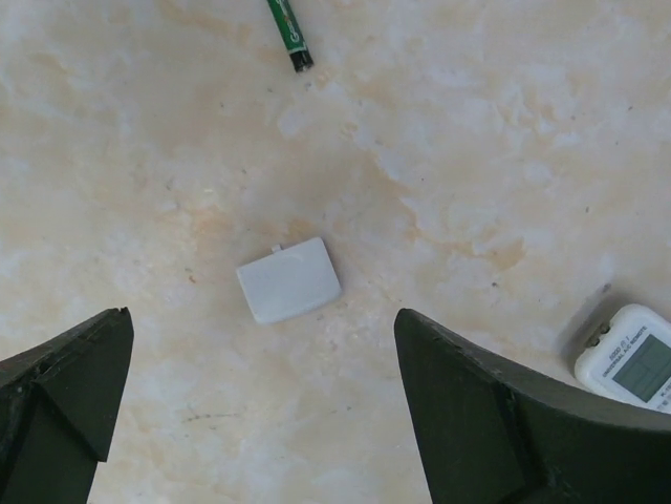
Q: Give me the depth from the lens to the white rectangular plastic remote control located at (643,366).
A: Close to 226mm.
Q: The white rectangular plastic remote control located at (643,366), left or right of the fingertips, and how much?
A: Looks like 192mm right.
